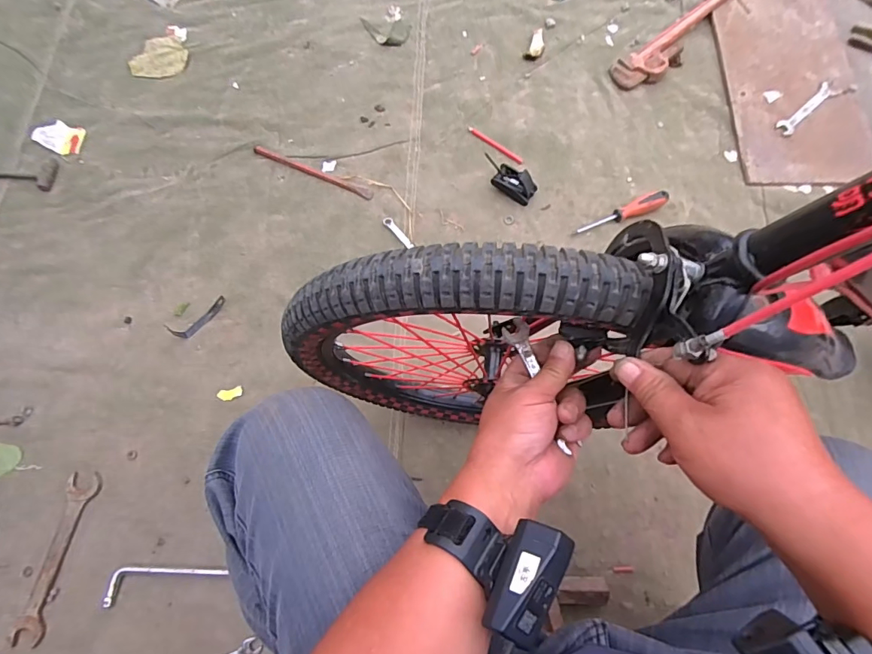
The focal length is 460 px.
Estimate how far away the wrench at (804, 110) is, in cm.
94.5
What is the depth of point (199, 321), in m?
0.856
